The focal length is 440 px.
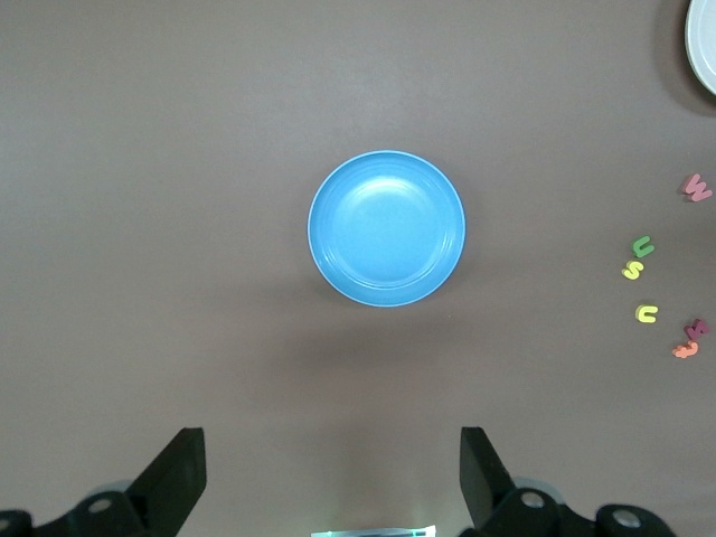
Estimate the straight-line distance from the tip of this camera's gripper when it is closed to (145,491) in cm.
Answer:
6.9

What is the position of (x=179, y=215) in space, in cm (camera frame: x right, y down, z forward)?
(-23.9, -7.6, 56.9)

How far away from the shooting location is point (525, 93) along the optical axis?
531 millimetres

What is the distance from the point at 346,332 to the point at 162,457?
0.475 m

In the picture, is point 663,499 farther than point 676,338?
Yes

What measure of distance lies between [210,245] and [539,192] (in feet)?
1.430

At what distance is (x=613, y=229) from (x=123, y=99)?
650 millimetres

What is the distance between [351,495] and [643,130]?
64.5cm

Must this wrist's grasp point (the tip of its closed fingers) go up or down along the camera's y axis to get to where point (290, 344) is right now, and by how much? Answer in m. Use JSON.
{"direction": "down", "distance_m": 0.036}

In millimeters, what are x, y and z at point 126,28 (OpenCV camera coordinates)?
(-285, -297, 521)

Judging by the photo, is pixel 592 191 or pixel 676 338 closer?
pixel 592 191

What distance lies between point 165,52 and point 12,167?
0.252 metres

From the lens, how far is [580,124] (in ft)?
1.766

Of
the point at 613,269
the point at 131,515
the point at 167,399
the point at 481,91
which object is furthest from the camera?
the point at 167,399

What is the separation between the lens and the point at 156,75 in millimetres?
532

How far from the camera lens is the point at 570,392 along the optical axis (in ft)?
2.014

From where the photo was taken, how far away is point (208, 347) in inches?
23.91

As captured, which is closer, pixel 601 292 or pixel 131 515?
pixel 131 515

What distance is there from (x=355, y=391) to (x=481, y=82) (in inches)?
17.35

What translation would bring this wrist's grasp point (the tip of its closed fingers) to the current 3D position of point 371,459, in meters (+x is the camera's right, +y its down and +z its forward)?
(0.026, 0.213, 0.477)

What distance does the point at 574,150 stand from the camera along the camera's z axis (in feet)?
1.788

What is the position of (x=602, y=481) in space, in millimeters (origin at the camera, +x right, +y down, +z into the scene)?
(361, 312, 644)

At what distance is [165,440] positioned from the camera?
639mm

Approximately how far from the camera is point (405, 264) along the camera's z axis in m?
0.572

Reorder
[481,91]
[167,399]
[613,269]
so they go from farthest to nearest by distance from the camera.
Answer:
[167,399] > [613,269] > [481,91]

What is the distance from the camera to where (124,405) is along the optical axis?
0.628 metres

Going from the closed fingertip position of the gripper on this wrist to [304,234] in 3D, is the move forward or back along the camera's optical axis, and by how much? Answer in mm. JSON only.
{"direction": "forward", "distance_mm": 408}
